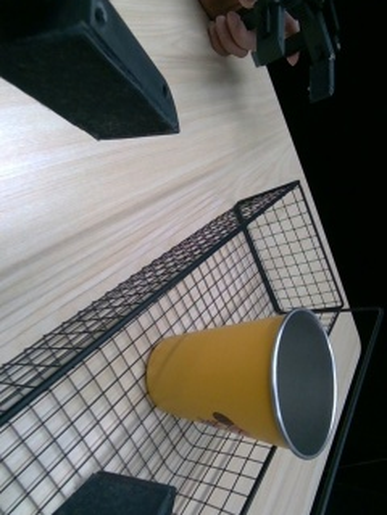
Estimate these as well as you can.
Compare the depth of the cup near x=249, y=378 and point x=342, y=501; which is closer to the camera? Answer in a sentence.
Pretty sure it's the cup near x=249, y=378.

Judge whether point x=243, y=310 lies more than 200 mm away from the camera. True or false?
True

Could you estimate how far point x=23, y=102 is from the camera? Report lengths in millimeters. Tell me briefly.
Approximately 227 mm.

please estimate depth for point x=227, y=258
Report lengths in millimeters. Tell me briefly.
Close to 365 mm.

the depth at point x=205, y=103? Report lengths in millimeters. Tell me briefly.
385 mm, roughly.

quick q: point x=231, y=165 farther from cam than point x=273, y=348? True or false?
True

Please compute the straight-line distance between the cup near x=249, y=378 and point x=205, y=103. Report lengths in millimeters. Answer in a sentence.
I'd say 307 mm.

